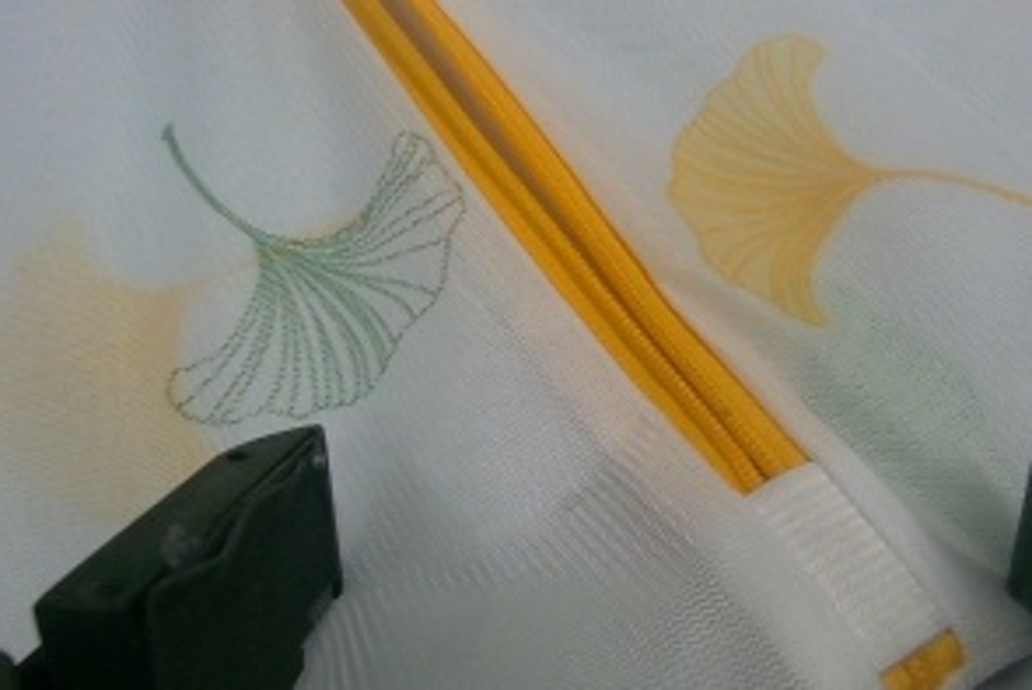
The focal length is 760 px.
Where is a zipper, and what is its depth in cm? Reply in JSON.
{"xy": [502, 148], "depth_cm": 12.4}
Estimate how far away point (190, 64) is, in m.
0.12
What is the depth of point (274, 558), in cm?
7.4
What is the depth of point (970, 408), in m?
0.10
